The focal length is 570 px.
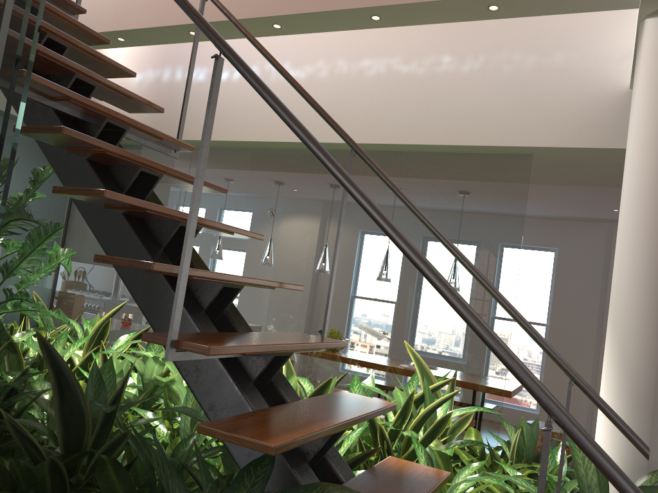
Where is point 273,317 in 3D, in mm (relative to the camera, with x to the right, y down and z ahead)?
(-365, 467, 3744)

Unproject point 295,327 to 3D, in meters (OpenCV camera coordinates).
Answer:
(-0.22, 0.52, 3.67)

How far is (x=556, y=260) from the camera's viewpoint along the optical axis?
740 centimetres

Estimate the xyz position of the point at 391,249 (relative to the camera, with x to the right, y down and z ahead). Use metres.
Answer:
(0.38, 0.02, 3.46)

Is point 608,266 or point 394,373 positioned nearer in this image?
point 394,373

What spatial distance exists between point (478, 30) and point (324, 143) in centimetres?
111

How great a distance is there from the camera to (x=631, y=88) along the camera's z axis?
2873 mm

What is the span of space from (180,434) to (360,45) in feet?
8.29

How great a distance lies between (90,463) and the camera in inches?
70.0

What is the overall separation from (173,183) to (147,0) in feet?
5.92

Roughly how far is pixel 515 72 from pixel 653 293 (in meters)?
1.60

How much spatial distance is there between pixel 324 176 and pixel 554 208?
3.18 meters

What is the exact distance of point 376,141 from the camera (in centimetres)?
343

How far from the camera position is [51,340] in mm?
4101

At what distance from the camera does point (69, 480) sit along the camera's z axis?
1753 mm

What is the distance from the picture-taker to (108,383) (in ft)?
7.14

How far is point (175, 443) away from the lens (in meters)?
2.50

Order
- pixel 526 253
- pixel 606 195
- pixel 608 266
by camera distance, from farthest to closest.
pixel 526 253 > pixel 608 266 > pixel 606 195

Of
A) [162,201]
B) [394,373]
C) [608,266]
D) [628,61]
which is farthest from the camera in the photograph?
[608,266]

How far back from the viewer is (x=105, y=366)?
7.29ft

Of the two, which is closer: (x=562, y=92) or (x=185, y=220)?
(x=185, y=220)

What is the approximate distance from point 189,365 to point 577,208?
5.07 meters

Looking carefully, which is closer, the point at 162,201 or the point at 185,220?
the point at 185,220
